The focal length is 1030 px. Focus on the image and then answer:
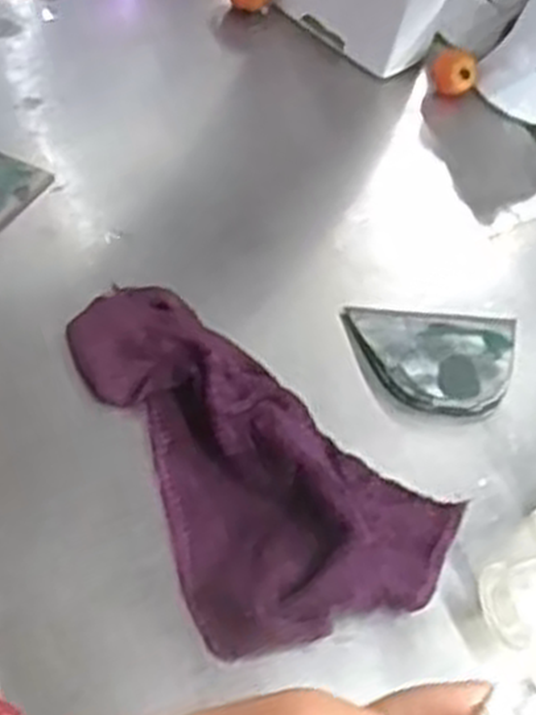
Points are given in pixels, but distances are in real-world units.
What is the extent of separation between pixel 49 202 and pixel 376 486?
0.727 ft

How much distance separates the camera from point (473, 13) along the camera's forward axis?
64.8 centimetres

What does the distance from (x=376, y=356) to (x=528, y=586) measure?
0.132 meters

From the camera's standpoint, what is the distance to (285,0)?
66.7cm

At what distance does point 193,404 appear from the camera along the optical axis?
17.78 inches

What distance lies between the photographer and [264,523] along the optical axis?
42.6cm

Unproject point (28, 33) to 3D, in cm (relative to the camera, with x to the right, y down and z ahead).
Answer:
(-15.0, -20.4, 62.0)

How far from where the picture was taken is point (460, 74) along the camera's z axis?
63.8 cm

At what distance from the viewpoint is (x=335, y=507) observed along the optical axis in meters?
0.412

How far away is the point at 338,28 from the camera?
2.119 feet

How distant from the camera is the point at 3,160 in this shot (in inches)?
20.87

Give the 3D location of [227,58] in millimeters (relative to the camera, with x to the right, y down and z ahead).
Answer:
(-26, -193, 649)

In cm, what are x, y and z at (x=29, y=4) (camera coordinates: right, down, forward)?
(-15.4, -22.8, 63.6)

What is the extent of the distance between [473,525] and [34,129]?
0.311 metres

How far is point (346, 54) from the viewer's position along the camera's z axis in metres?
0.654
